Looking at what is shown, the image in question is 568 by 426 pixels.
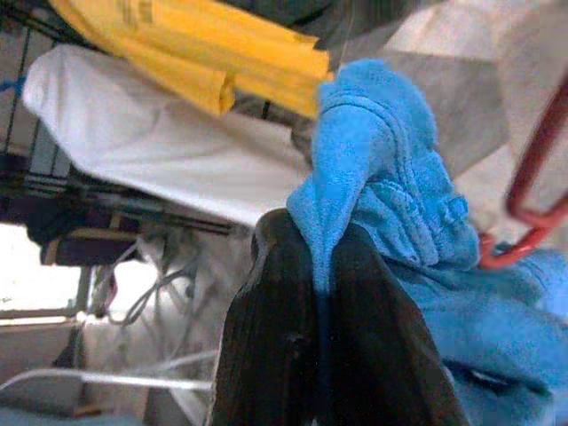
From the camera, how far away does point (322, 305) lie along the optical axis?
6.9cm

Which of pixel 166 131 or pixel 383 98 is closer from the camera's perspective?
pixel 383 98

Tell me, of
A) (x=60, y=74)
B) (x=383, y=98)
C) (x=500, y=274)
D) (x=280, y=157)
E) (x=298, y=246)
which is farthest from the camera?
(x=280, y=157)

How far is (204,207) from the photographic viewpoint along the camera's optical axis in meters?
0.726

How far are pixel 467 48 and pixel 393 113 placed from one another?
2.870ft

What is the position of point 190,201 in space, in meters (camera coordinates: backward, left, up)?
(-0.704, 0.191, 0.023)

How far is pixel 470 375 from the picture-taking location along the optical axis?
9.3 cm

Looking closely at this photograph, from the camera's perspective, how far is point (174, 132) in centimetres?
67.0

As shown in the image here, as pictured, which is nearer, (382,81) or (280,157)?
(382,81)

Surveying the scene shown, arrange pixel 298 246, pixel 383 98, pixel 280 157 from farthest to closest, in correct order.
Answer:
1. pixel 280 157
2. pixel 383 98
3. pixel 298 246

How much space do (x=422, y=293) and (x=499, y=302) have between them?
2.0 cm

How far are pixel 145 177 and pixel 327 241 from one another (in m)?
0.636

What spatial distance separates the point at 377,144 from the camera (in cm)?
9.3

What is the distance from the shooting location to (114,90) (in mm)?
627

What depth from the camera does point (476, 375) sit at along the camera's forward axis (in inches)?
3.62

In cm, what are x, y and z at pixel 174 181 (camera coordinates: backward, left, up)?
(-67.0, 21.1, 5.8)

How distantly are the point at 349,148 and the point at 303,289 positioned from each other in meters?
0.039

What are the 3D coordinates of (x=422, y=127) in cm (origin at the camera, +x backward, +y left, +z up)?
(-10.0, -3.7, 2.4)

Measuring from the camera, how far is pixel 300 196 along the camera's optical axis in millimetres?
84

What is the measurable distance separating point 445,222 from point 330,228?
0.158 feet

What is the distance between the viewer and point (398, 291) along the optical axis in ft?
0.211

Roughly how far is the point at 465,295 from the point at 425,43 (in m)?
0.934
